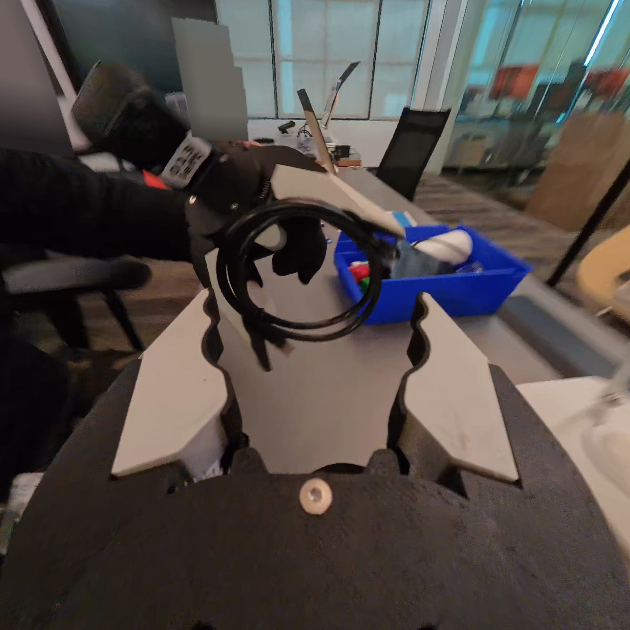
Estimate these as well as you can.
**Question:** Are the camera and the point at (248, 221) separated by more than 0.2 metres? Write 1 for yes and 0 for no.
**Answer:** 0

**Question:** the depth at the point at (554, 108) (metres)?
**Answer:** Estimated at 3.876 metres.

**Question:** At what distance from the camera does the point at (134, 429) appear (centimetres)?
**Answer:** It's roughly 6.5 centimetres from the lens.

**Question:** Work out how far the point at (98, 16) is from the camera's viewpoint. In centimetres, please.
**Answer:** Its depth is about 243.6 centimetres.

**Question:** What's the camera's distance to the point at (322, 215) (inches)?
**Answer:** That's 5.9 inches.

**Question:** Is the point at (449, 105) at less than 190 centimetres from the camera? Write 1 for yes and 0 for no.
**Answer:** 0

